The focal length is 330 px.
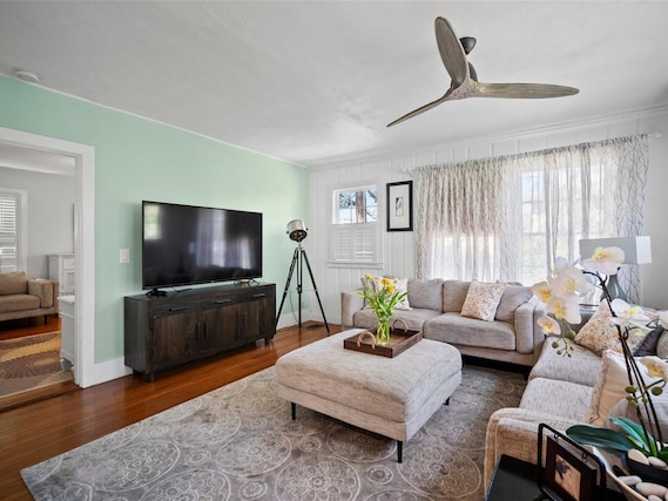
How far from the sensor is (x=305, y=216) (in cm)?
568

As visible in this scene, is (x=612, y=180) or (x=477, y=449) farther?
(x=612, y=180)

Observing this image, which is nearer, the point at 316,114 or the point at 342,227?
the point at 316,114

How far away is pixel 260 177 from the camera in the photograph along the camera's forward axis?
4.84 meters

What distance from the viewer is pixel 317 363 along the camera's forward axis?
90.5 inches

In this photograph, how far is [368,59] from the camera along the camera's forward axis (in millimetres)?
2369

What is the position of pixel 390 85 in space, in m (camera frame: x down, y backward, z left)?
(-1.37, -2.74, -0.47)

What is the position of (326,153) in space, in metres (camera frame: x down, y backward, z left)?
(-1.42, -4.84, 0.09)

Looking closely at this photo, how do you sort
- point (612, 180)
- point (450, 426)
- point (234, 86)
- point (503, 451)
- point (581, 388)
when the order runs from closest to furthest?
point (503, 451)
point (581, 388)
point (450, 426)
point (234, 86)
point (612, 180)

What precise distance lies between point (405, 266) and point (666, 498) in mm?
4090

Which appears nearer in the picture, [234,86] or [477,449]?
[477,449]

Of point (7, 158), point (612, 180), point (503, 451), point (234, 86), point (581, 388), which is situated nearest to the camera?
point (503, 451)

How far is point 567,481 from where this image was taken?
81cm

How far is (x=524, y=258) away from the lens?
152 inches

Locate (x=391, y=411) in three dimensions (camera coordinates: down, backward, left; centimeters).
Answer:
(93, -191, -34)

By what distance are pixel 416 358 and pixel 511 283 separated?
2033 mm

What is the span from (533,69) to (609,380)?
2310 mm

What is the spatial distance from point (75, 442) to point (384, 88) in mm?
3429

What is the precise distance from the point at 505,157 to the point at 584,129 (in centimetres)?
79

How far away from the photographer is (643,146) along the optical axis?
3.20m

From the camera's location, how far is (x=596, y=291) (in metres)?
3.46

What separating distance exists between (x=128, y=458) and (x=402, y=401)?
5.53 feet

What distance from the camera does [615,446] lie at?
0.79 m
